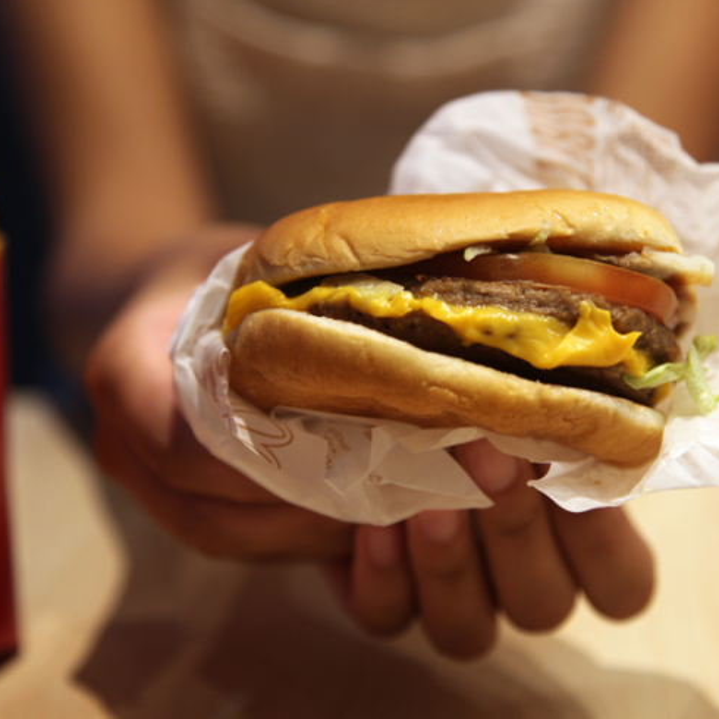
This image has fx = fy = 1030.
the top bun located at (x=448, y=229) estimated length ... 0.09 metres
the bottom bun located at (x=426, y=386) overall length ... 0.10 metres
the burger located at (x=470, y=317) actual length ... 0.10 metres
